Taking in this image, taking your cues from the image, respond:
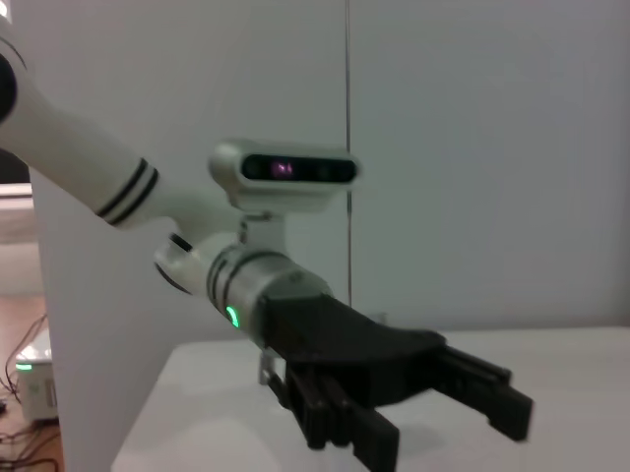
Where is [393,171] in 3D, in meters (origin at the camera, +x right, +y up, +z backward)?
(0.087, 0.081, -0.720)

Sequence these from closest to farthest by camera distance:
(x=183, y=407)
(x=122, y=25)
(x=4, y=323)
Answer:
(x=183, y=407) → (x=122, y=25) → (x=4, y=323)

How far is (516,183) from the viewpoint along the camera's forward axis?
0.731m

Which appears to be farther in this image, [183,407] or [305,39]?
[305,39]

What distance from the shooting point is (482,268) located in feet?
2.468

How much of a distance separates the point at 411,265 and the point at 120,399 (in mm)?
413

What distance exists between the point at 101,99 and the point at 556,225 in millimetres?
564

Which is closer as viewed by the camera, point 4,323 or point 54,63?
point 54,63

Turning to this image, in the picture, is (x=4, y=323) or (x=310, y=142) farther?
(x=4, y=323)

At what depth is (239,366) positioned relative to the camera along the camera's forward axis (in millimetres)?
663

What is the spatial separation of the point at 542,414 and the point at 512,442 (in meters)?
0.062

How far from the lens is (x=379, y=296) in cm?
75.5

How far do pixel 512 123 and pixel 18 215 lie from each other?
4.321m

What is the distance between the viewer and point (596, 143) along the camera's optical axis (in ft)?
2.382

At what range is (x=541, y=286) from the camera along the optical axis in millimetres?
760

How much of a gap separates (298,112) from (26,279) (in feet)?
9.818

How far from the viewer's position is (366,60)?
0.690 metres

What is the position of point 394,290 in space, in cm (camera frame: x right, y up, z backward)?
(9.2, -6.6, -75.4)

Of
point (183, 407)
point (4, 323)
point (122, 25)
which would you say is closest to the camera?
point (183, 407)

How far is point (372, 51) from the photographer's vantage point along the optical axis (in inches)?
27.08

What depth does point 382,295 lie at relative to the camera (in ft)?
2.478

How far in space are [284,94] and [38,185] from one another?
0.312m

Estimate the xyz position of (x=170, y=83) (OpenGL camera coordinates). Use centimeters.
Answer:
(-17.2, 17.8, -68.5)
